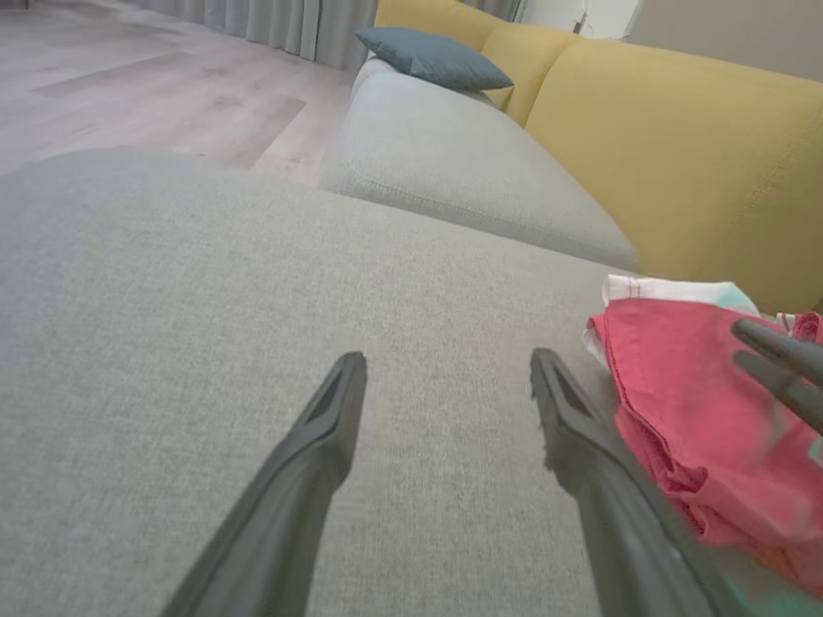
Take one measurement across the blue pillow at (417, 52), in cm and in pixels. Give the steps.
True span ≈ 66.5 cm
Endpoints: (357, 32), (513, 84)
Span in pixels = √((513 - 357)² + (84 - 32)²) = 164 px
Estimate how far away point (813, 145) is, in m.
0.58
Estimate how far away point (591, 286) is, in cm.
42.3
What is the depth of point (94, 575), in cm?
13.4
